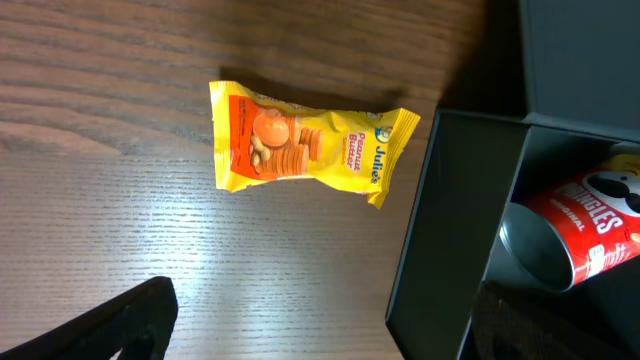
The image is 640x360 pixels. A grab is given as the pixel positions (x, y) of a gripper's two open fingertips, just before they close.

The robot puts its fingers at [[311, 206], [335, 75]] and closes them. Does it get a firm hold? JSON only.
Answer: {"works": true}

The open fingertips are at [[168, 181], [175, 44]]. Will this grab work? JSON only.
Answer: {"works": false, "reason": "misses"}

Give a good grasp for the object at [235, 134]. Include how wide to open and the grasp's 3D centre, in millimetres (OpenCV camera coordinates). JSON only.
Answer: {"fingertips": [[303, 190], [319, 89]], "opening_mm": 66, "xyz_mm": [-7, -25, 210]}

